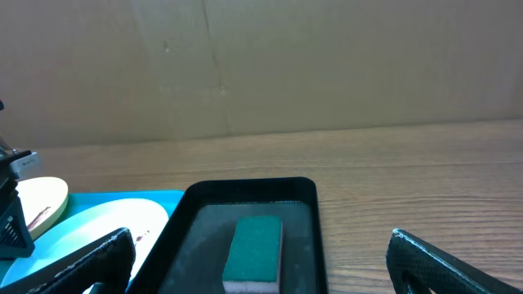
1. In this camera frame, is the wet black tray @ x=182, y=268 above or below where the gripper is pointing, i.e. should it move up or down?
Down.
2. What forward advance puts the fingertips level with the wet black tray?
15.2 cm.
3. Need the left-right offset of the wet black tray wrt the fingertips.
Left by 9.2 cm.
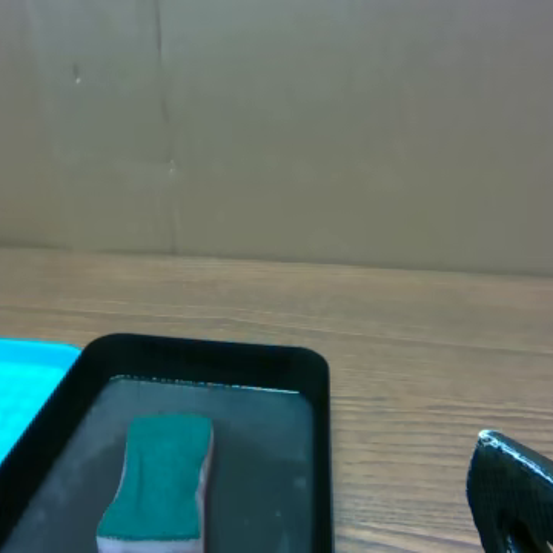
4. In this camera frame, is the sponge above or below where the gripper is pointing, i.e. should it move up or down?
Down.
5. What forward advance puts the fingertips level with the glossy black tray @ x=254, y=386?
25.3 cm.
6. Need the left-right offset of the sponge wrt the fingertips.
Left by 3.9 cm.
